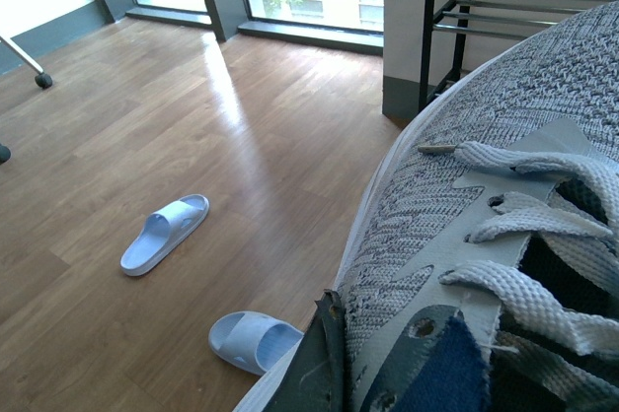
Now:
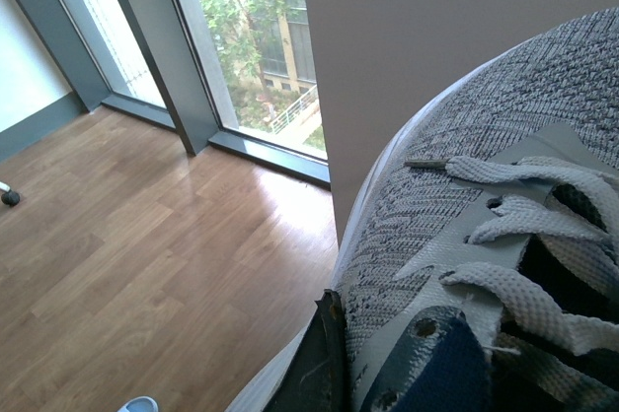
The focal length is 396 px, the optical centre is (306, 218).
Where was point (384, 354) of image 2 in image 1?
on the gripper
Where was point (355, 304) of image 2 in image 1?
on the gripper
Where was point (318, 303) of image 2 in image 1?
on the gripper
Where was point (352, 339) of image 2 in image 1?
on the gripper
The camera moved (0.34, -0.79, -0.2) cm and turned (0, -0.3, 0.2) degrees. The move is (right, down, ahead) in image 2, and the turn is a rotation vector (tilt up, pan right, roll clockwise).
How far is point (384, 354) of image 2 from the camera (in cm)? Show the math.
Match in image 1: it moves with the camera, so can't triangulate
Estimated depth: about 7.2 cm
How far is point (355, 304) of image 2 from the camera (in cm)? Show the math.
Match in image 1: it moves with the camera, so can't triangulate
Estimated depth: about 8.9 cm
